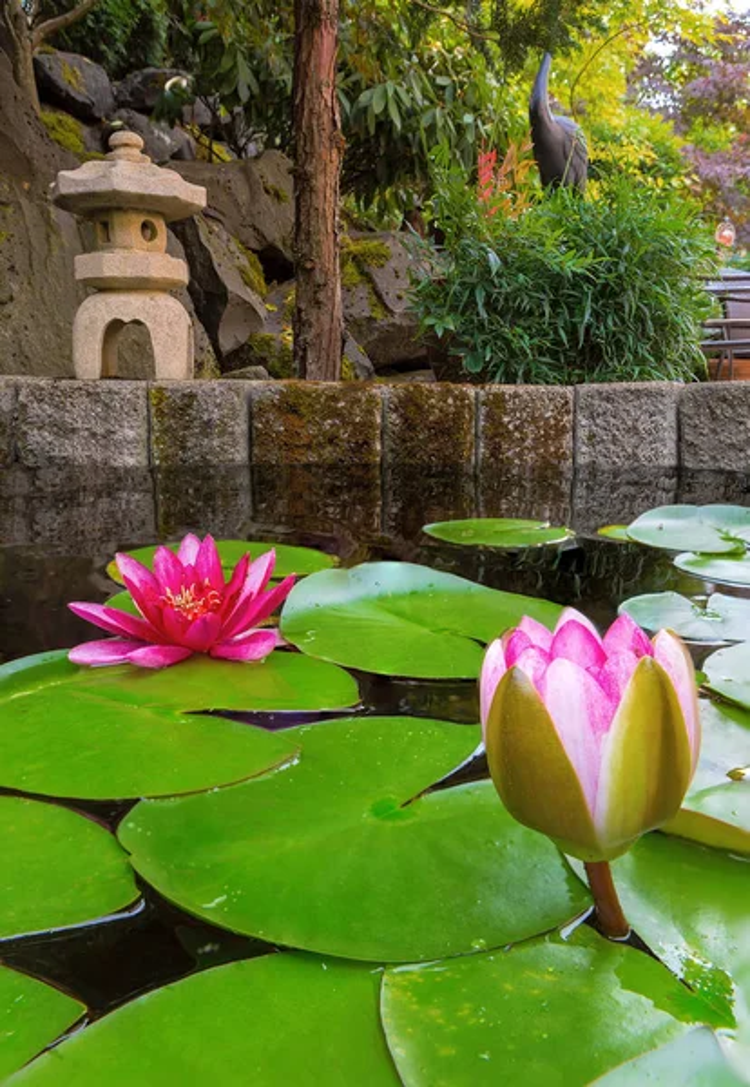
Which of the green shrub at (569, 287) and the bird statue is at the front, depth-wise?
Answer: the green shrub
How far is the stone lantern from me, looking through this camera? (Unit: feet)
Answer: 8.7 feet
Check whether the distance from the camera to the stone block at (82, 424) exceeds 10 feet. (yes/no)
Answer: no
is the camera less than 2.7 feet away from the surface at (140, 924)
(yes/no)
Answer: no
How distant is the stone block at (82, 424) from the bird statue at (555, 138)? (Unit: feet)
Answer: 5.8 feet
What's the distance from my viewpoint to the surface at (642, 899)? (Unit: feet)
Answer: 4.0 feet
